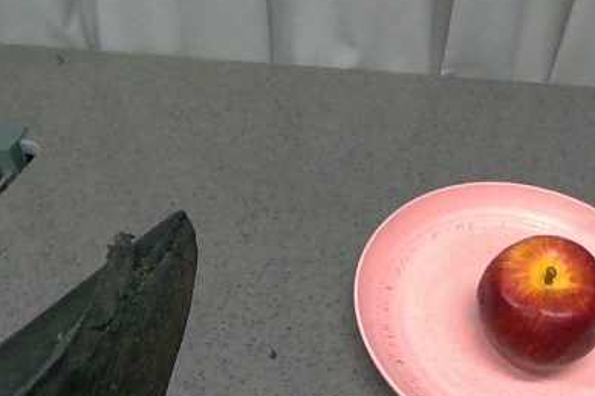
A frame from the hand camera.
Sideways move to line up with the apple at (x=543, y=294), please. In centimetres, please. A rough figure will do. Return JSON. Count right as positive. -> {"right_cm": 8}
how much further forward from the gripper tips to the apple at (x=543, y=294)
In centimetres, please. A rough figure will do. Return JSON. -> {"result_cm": 18}
